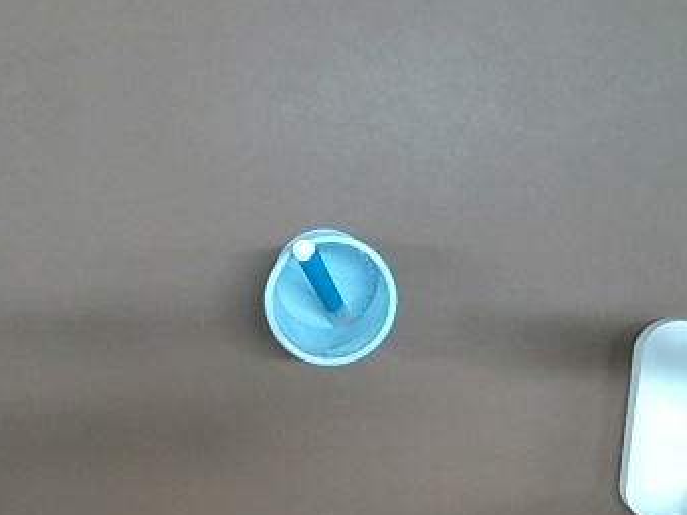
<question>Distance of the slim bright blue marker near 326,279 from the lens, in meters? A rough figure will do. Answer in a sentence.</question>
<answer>In this image, the depth of the slim bright blue marker near 326,279 is roughly 0.59 m.</answer>
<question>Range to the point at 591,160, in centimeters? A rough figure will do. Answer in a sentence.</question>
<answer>Seen from the camera, the point at 591,160 lies at a depth of 63 cm.</answer>
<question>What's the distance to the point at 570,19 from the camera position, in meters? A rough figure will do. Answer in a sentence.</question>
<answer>In this image, the depth of the point at 570,19 is roughly 0.62 m.</answer>
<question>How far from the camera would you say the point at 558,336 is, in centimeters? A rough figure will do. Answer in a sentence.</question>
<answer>From the viewpoint of this photo, the point at 558,336 is 64 cm away.</answer>
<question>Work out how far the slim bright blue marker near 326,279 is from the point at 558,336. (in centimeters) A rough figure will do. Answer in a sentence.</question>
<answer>The distance separating the slim bright blue marker near 326,279 and the point at 558,336 is roughly 20 cm.</answer>
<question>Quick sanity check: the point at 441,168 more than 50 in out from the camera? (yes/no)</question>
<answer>no</answer>
